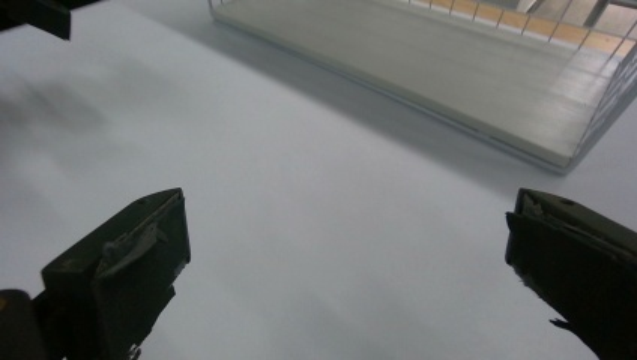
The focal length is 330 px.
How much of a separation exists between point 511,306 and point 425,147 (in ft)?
0.40

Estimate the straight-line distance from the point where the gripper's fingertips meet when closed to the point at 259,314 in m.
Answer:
0.10

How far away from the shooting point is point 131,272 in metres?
0.06

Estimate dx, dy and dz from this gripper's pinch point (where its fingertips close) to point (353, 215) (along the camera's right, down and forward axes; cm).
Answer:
(1.4, 1.7, 10.0)

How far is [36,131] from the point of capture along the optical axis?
0.891ft

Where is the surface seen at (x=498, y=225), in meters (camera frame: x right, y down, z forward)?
(0.113, 0.029, 0.204)

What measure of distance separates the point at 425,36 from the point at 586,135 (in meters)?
0.17

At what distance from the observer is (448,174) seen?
0.762 ft

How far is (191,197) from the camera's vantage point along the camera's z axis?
22.5 centimetres

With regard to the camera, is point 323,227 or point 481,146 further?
point 481,146

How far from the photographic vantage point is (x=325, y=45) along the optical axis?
1.066 feet

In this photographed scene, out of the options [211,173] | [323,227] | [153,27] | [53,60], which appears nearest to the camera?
[323,227]

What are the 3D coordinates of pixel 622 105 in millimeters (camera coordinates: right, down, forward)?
(170, -41, 182)

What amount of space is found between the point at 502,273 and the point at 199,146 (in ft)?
0.74

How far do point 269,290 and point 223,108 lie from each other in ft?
0.57

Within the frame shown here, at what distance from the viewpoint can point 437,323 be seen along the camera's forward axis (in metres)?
0.17

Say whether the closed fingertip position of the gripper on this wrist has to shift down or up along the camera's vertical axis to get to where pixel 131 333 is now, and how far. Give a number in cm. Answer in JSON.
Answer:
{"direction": "down", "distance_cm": 2.3}

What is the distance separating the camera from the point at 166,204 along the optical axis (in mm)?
77

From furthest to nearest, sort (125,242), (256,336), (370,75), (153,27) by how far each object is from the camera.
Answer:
(153,27) > (370,75) > (256,336) > (125,242)

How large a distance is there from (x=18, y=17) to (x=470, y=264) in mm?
356

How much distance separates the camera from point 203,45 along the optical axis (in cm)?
35.8

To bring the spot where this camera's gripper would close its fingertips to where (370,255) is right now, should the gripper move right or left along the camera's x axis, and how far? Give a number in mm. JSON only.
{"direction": "right", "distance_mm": 22}

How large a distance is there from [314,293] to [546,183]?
6.91 inches

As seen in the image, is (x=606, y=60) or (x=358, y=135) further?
(x=606, y=60)

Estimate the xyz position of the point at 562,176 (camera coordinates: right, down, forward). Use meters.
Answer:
(0.171, -0.002, 0.226)

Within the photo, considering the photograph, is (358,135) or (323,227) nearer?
(323,227)

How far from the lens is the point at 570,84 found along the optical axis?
26.9 centimetres
